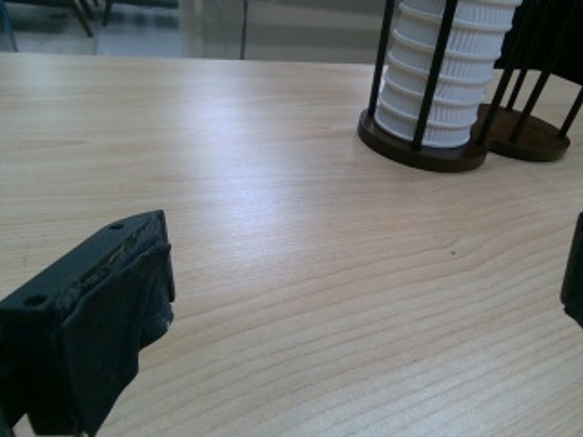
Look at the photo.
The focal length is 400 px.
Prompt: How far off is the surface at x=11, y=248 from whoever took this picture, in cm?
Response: 18.1 cm

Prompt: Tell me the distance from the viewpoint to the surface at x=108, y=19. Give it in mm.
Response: 3203 mm

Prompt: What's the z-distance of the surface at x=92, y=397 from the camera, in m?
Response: 0.065 m

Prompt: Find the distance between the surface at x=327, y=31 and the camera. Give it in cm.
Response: 154.4 cm

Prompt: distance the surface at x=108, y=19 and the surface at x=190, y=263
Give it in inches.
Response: 144.6 in

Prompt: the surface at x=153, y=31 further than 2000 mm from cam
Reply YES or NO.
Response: YES

